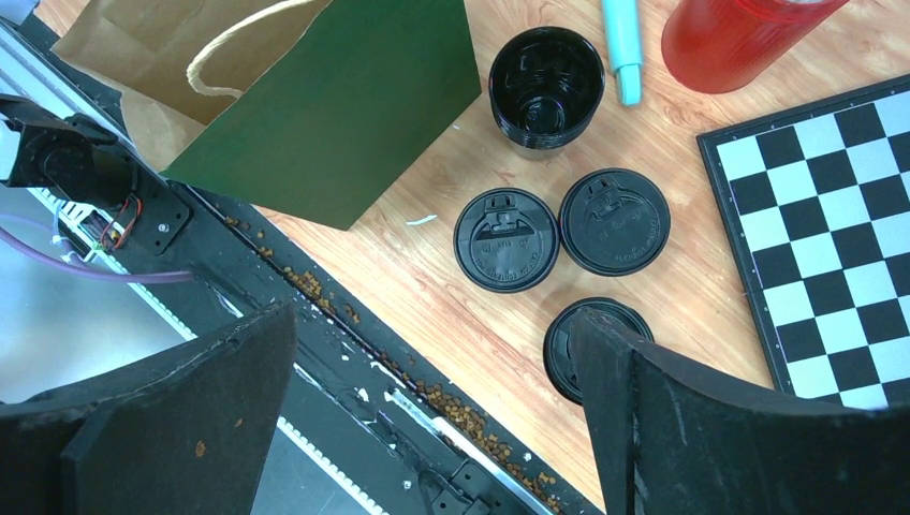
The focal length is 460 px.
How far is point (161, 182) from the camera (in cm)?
53.1
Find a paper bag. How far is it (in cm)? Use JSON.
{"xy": [352, 70], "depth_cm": 28.8}
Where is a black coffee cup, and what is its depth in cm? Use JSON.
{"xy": [547, 64], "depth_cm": 40.8}
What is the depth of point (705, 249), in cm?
45.9
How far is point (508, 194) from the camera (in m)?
0.378
